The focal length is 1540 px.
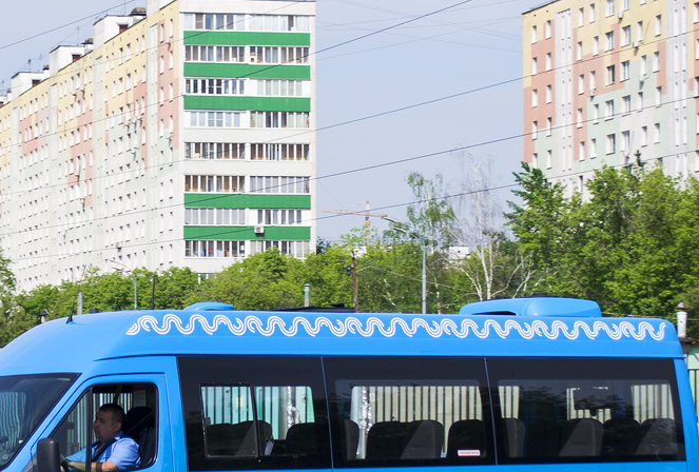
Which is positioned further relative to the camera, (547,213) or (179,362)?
(547,213)

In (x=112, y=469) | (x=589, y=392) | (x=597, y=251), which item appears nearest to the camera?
(x=112, y=469)

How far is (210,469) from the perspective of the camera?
10846 mm

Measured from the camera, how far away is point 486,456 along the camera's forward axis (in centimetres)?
1208

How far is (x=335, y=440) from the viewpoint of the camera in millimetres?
11434

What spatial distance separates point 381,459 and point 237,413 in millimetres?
1214

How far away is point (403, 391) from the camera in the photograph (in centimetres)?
1185

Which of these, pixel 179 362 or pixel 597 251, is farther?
pixel 597 251

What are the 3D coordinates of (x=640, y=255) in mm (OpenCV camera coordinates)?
(14080, 976, 76135)

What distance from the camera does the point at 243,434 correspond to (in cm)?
1107

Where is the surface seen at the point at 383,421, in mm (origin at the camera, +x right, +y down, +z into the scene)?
(255, 1412, 11700)

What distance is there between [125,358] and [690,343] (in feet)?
81.4

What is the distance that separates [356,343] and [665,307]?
67.0 meters

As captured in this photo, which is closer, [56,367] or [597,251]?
[56,367]

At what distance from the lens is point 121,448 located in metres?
10.6

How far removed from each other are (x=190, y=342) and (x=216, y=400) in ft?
1.51

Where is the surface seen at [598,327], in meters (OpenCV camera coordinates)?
(2.07, 0.77, 13.03)

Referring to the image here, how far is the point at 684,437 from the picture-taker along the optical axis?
13.1 metres

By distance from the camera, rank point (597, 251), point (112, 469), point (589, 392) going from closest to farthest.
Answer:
1. point (112, 469)
2. point (589, 392)
3. point (597, 251)

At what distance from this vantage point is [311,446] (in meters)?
11.3

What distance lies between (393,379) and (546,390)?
1.44m

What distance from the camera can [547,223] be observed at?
7928 centimetres

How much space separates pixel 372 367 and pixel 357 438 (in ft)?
1.90
